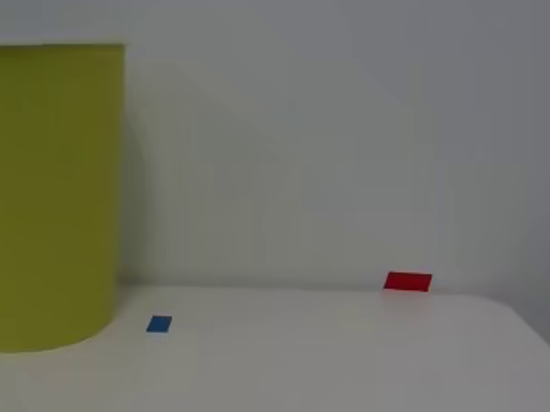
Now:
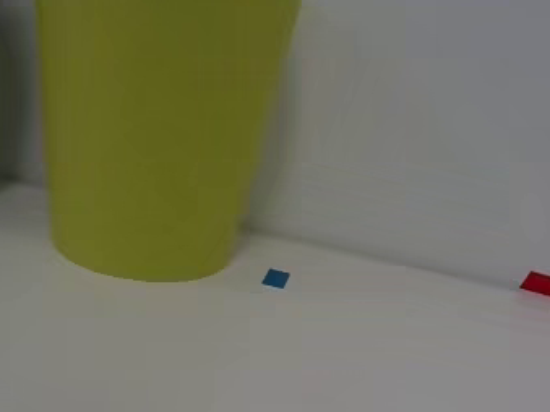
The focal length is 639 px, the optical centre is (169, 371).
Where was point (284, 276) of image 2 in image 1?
[167, 320]
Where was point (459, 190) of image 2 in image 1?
[307, 213]
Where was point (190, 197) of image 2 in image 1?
[60, 266]
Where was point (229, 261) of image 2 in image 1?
[114, 317]
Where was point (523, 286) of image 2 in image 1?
[386, 286]
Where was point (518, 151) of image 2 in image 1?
[347, 171]
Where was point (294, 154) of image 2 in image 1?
[154, 208]
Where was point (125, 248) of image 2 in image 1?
[10, 325]
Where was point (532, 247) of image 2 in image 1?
[382, 250]
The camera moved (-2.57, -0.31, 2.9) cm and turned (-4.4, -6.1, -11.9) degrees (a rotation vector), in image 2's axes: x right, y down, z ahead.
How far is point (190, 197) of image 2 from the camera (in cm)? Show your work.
Match in image 1: (60, 266)
Lens distortion: small
With the camera's turn undone = (60, 266) rotated by (4.4, 6.1, 11.9) degrees = (156, 203)
Parallax in x = 156 - 190 = -34 px
Pixels from centre = 156 - 169 = -13 px
Depth = (focal length · move right - pixels from centre · move ahead) / parallax = (639 · (-2.57) - (-13) · 2.9) / (-34) = (-1642.23 - (-37.7)) / (-34) = -1604.53 / (-34) = 47.2 cm
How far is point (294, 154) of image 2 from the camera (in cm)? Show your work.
Match in image 1: (154, 208)
Lens distortion: small
With the camera's turn undone = (154, 208) rotated by (4.4, 6.1, 11.9) degrees = (262, 161)
Parallax in x = 262 - 294 = -32 px
Pixels from centre = 262 - 169 = 93 px
Depth = (focal length · move right - pixels from centre · move ahead) / parallax = (639 · (-2.57) - 93 · 2.9) / (-32) = (-1642.23 - 269.7) / (-32) = -1911.93 / (-32) = 59.7 cm
